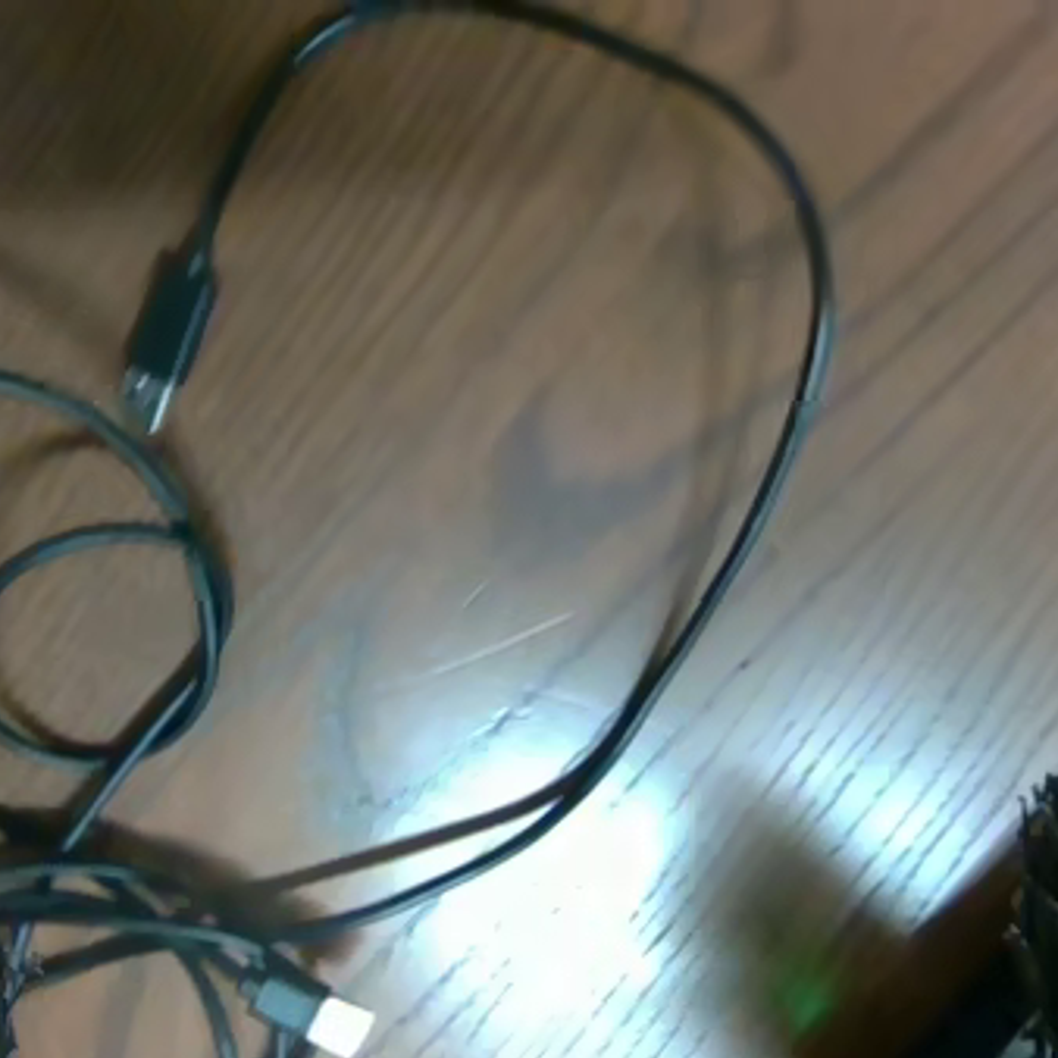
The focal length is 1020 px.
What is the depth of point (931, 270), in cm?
26.1
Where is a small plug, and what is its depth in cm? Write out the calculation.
Location: (170, 327)
Opposite edges: (138, 423), (195, 251)
Span in pixels = √((195 - 138)² + (423 - 251)²) = 181 px
Actual span ≈ 4.5 cm
Distance from the camera = focal length × actual span / span in pixels = 1020 × 4.5 / 181 = 25.4 cm
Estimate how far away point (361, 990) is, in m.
0.285
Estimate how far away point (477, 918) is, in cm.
28.3
